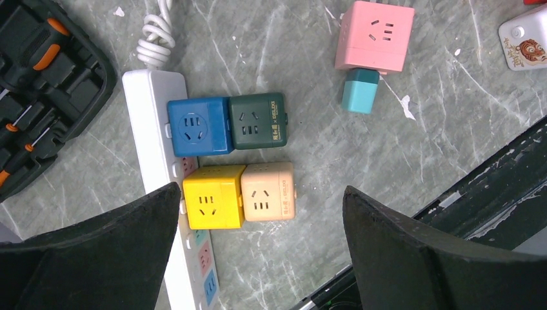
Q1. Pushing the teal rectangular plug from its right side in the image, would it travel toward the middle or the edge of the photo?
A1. The middle.

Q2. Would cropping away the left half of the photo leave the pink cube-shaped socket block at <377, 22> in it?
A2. Yes.

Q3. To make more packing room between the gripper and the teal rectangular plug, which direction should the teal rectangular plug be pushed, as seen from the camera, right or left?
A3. Right.

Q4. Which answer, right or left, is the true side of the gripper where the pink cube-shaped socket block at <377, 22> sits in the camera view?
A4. Right.

